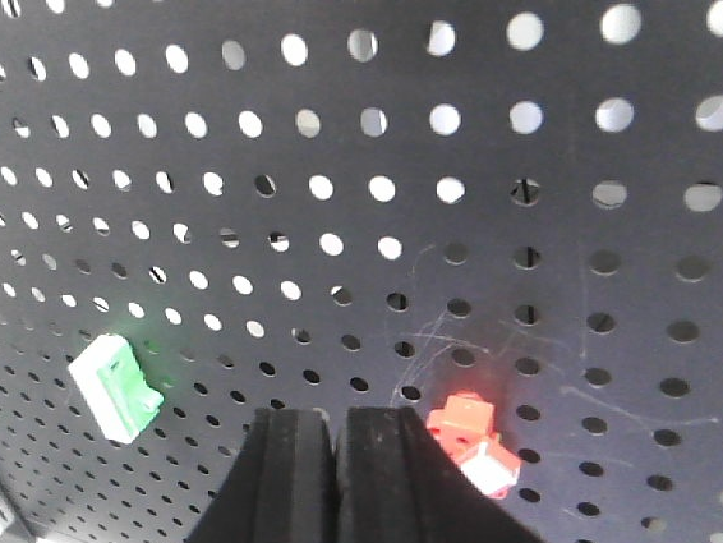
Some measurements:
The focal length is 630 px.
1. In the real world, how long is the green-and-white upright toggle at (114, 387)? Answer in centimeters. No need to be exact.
4
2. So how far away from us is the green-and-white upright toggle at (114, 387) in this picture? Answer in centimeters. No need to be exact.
22
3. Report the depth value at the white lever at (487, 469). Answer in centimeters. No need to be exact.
18
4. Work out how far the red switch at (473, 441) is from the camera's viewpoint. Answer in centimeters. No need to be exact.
18
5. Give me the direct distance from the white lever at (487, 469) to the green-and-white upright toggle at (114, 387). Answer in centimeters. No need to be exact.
13
